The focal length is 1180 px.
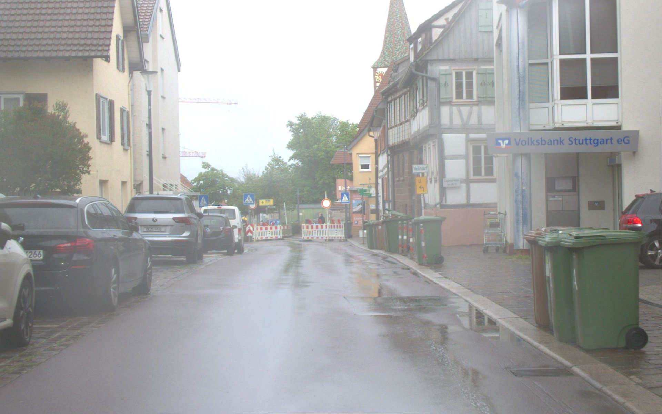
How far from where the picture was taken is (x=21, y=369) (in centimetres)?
1001

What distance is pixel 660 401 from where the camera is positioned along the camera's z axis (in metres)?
8.17

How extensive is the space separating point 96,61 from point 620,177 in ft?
60.2

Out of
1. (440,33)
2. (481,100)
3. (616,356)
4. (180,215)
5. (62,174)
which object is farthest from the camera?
(440,33)

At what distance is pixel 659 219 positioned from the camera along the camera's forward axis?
2234cm

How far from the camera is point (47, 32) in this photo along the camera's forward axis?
128 feet

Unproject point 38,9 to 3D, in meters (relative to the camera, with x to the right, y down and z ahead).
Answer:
(-9.82, -6.49, 39.98)

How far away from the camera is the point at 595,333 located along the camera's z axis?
1060 centimetres

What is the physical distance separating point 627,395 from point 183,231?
19150 millimetres

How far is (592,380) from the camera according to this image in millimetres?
9503

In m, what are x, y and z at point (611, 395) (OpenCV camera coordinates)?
(2.07, 1.40, 8.67)

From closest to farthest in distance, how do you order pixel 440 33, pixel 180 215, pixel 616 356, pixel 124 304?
pixel 616 356 → pixel 124 304 → pixel 180 215 → pixel 440 33

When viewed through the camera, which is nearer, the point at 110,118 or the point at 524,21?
the point at 524,21

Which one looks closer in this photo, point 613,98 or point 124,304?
point 124,304

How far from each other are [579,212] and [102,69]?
17513 millimetres

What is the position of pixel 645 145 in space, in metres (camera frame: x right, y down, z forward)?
(7.17, -1.29, 26.69)

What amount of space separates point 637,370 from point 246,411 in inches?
141

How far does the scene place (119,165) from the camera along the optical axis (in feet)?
137

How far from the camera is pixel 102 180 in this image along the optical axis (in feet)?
129

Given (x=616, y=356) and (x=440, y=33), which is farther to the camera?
(x=440, y=33)

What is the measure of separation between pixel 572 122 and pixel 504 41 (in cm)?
1006

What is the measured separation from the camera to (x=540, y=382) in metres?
9.38

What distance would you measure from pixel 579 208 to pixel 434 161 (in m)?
19.0
